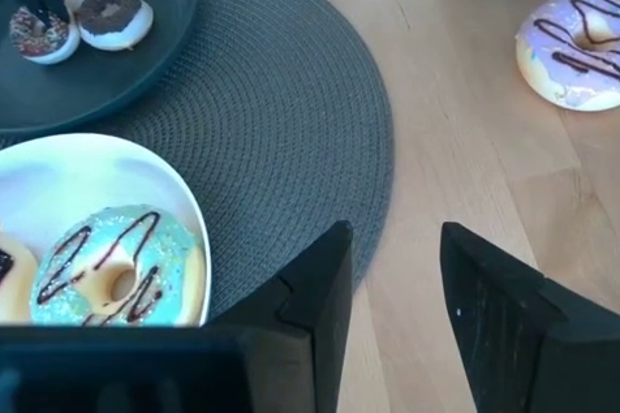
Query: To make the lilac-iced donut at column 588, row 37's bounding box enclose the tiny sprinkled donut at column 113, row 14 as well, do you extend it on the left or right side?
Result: left
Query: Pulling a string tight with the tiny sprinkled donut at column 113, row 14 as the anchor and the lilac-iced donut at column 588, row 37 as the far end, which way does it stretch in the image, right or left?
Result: right
